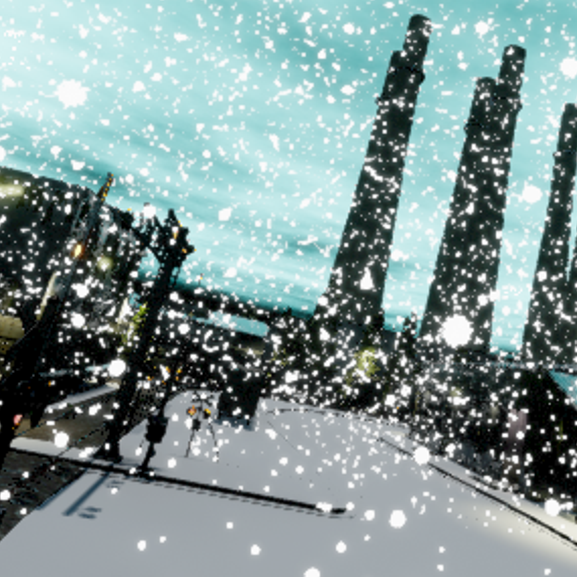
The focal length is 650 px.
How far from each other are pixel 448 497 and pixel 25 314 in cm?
3235

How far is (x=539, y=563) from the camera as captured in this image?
2623cm

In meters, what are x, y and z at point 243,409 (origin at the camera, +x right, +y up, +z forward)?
(-2.49, -7.83, 48.17)

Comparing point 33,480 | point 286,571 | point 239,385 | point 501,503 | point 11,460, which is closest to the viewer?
point 286,571

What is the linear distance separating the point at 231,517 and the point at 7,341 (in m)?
15.4

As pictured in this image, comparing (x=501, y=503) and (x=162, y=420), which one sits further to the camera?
(x=501, y=503)

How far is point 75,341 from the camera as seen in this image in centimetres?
4377

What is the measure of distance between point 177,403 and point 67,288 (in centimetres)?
4726

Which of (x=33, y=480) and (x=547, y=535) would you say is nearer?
(x=33, y=480)

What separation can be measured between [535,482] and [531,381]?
20.9 ft

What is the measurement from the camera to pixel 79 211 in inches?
2471

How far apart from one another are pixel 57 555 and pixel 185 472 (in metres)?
11.4

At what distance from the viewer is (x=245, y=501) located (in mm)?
26954

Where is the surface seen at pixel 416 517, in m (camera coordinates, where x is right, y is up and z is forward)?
(5.99, -9.82, 30.63)

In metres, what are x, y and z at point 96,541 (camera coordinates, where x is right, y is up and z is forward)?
(-4.55, -6.08, 19.00)

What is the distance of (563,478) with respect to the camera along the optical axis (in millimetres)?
42200

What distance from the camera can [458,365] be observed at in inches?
2375

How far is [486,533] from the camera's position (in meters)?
30.1

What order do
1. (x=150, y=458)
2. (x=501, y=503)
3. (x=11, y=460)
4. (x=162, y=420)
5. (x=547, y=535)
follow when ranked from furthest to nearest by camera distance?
1. (x=501, y=503)
2. (x=547, y=535)
3. (x=150, y=458)
4. (x=162, y=420)
5. (x=11, y=460)

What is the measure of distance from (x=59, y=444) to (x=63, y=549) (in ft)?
35.5

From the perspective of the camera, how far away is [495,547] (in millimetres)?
27548

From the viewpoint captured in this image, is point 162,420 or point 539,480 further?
point 539,480

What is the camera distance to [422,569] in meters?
22.2
